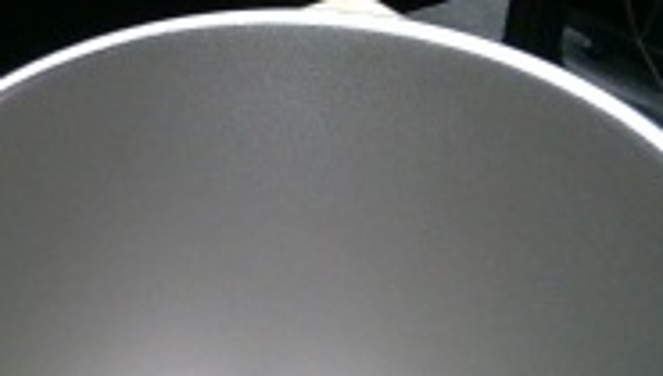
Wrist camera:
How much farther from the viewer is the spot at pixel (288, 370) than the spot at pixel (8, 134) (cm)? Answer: 3.2
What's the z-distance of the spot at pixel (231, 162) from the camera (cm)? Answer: 10.6
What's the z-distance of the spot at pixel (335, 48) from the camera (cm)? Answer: 10.2
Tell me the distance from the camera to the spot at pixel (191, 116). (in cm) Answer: 10.2
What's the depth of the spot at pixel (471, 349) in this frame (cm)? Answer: 10.4
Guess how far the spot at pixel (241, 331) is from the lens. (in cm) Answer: 11.7
